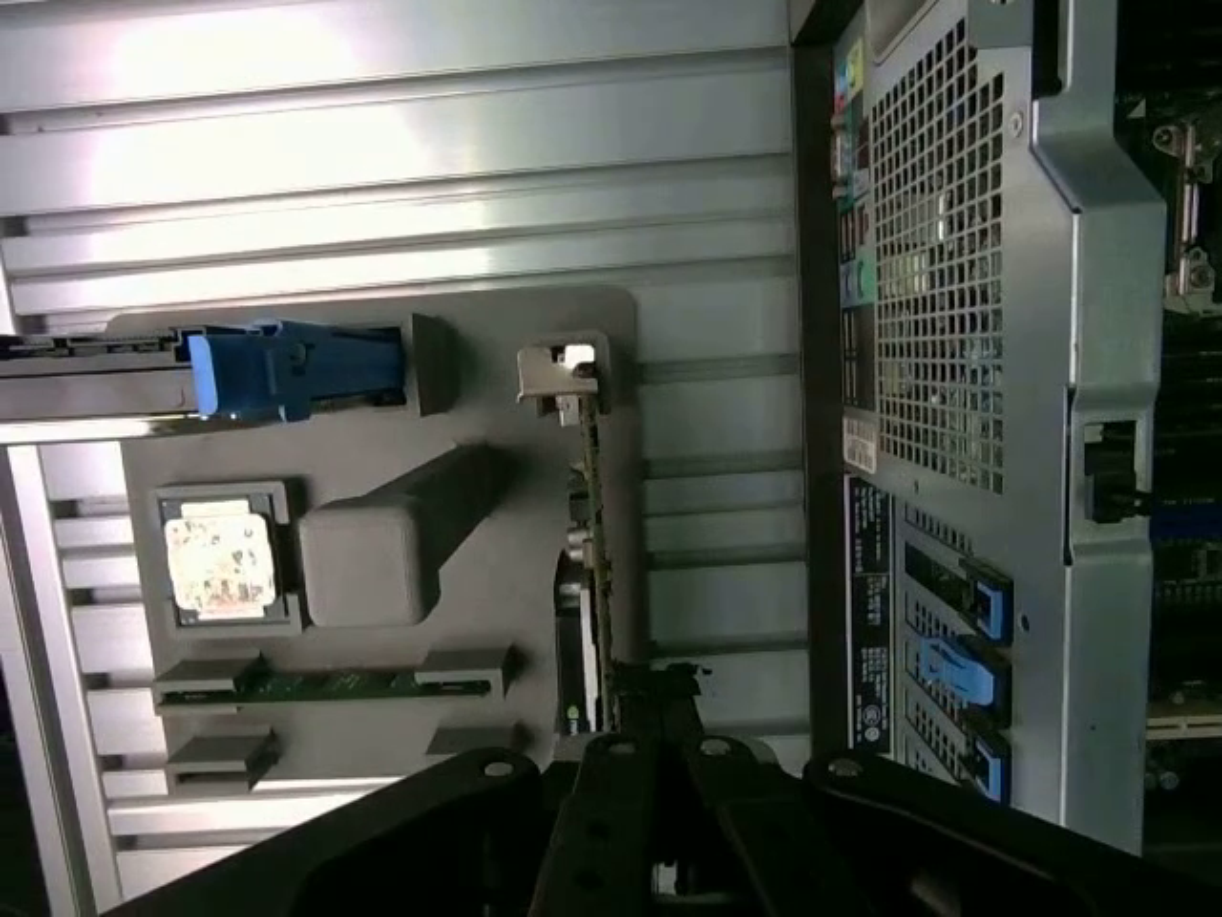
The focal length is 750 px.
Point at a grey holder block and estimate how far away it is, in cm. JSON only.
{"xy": [210, 765], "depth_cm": 31.0}
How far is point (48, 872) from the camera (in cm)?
35.4
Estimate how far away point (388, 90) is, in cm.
29.6
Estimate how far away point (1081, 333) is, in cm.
14.0
